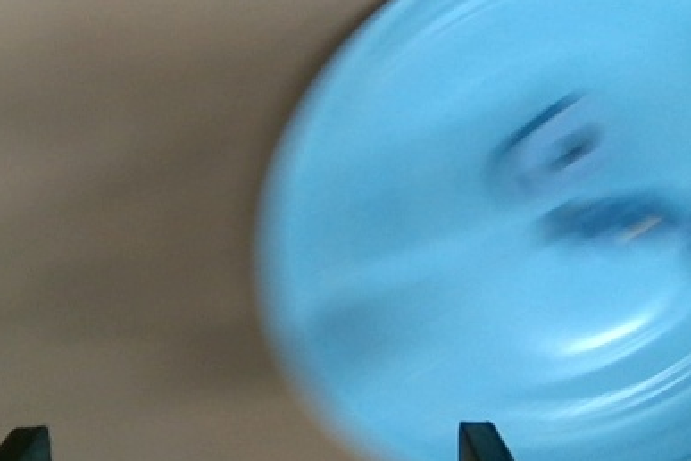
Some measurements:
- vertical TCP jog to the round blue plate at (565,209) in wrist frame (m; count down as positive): -0.044
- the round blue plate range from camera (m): 0.228
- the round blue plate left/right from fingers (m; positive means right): 0.099
